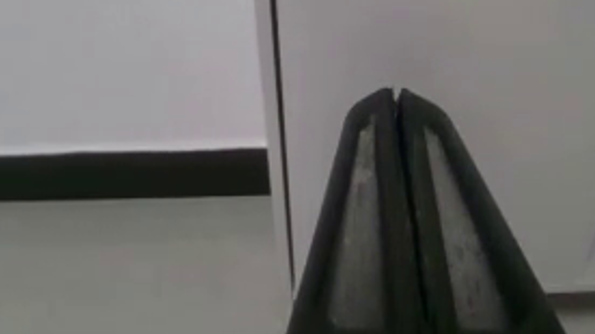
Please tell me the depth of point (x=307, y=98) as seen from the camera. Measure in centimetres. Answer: approx. 42cm
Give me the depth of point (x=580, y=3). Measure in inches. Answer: approx. 15in
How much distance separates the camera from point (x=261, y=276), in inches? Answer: approx. 29in
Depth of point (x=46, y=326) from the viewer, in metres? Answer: approx. 0.71m
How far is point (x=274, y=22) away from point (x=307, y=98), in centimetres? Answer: approx. 5cm
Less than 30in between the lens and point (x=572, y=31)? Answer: yes
